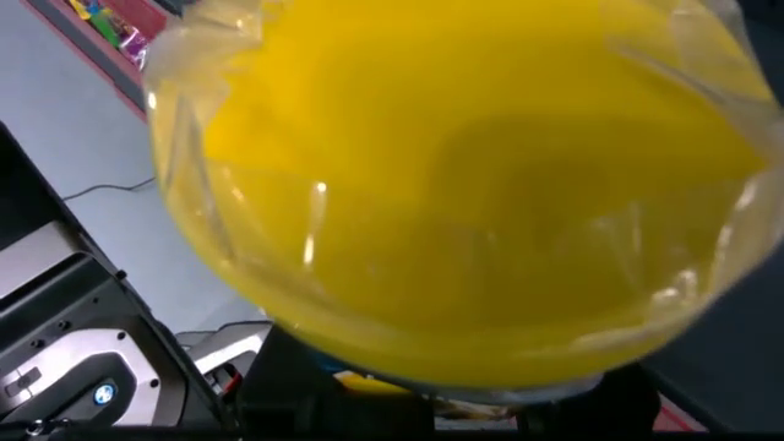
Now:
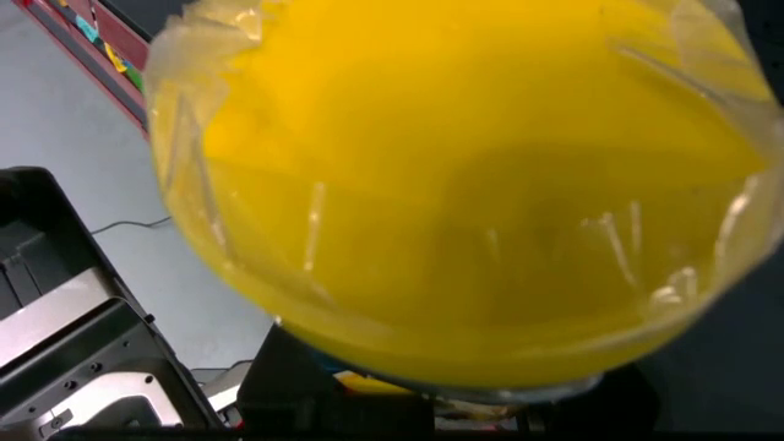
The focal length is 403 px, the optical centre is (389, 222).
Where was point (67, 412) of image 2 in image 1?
[35, 371]
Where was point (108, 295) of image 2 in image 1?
[73, 250]
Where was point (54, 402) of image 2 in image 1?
[20, 361]
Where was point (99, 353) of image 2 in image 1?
[67, 310]
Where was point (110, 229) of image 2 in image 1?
[89, 193]
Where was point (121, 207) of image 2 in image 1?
[99, 170]
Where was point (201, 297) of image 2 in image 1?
[187, 261]
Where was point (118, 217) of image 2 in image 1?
[96, 181]
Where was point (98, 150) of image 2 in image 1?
[70, 109]
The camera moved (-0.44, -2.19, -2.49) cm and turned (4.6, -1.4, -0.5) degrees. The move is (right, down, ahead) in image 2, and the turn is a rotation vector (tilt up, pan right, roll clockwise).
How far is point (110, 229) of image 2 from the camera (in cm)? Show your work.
Match in image 1: (89, 193)
Lens distortion: small
Corrected for the turn = (89, 193) rotated by (-4.6, 1.4, 0.5) degrees = (105, 223)
Disparity in y = 223 − 229 = -6 px, too small to triangulate
Depth ≈ 140.4 cm
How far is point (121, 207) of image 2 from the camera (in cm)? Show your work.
Match in image 1: (99, 170)
Lens distortion: small
Corrected for the turn = (99, 170) rotated by (-4.6, 1.4, 0.5) degrees = (116, 201)
Disparity in y = 201 − 207 = -6 px, too small to triangulate
Depth ≈ 141.2 cm
